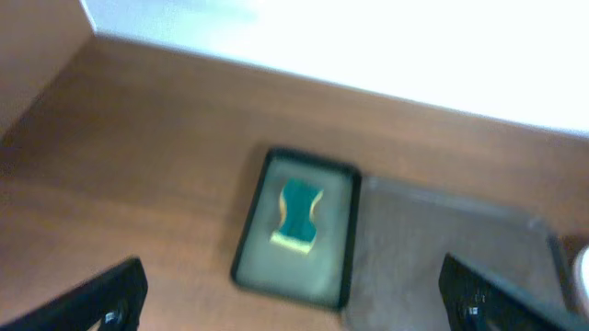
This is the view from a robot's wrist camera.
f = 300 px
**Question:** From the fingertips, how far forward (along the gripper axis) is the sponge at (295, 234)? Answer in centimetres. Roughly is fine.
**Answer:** 33 centimetres

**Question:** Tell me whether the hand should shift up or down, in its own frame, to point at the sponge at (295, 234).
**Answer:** down

